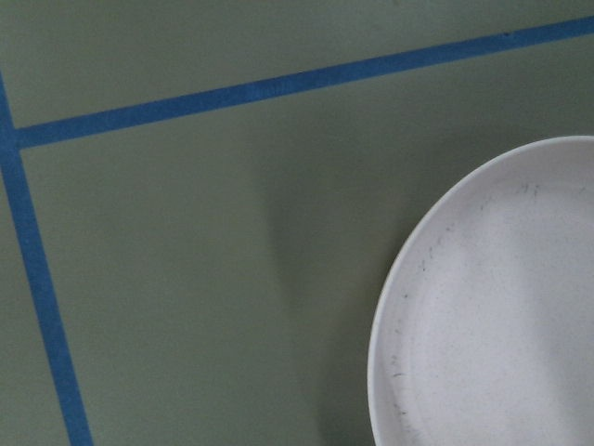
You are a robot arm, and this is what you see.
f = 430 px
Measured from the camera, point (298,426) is 20.3 centimetres away.
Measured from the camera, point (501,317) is 21.3 centimetres away.
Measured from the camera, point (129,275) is 19.0 centimetres away.
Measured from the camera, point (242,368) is 19.9 centimetres away.
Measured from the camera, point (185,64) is 19.3 centimetres away.
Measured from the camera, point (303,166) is 20.2 centimetres away.
